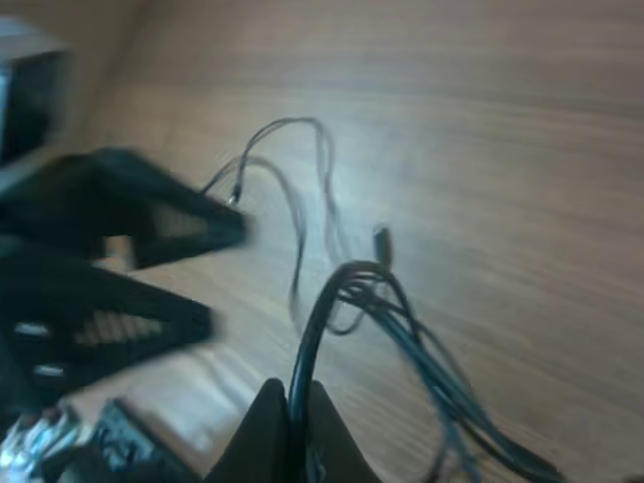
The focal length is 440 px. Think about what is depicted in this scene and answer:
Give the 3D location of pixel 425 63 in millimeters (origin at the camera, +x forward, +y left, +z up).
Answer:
(506, -119, 204)

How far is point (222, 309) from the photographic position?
0.543 m

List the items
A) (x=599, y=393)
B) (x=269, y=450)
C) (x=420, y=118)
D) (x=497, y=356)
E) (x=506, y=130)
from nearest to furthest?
1. (x=269, y=450)
2. (x=599, y=393)
3. (x=497, y=356)
4. (x=506, y=130)
5. (x=420, y=118)

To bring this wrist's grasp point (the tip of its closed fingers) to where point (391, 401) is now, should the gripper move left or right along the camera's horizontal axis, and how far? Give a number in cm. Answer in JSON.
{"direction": "right", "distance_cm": 7.2}

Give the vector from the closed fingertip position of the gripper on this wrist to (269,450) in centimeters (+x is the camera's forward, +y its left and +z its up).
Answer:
(-3.2, 0.2, 0.4)

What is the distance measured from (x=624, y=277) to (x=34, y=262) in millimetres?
412

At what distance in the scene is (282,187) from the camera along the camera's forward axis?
0.552 metres

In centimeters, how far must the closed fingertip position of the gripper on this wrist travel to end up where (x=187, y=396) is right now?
49.4

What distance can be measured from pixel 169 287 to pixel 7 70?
0.479m

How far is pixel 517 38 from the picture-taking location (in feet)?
1.522

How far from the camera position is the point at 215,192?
603 mm

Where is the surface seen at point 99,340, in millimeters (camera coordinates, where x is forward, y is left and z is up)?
(156, 83, -37)

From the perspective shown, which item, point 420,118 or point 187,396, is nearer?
point 420,118

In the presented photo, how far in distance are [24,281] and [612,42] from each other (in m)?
0.507

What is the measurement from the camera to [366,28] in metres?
0.560

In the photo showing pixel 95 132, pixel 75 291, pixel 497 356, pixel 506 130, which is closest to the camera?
pixel 75 291

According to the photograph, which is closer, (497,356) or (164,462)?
(497,356)

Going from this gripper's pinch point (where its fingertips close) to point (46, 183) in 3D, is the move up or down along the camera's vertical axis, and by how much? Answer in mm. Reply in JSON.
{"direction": "up", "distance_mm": 61}

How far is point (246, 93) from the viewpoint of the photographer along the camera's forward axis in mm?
630

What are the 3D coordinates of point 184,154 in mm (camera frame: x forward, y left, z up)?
(654, 211, 133)

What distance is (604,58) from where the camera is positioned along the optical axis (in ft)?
1.380

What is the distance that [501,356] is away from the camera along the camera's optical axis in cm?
39.1

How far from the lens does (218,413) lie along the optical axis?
50.6 cm

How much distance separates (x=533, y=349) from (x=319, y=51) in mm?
443

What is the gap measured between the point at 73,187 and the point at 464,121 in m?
0.390

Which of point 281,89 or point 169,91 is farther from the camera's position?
point 169,91

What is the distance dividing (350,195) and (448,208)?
112 millimetres
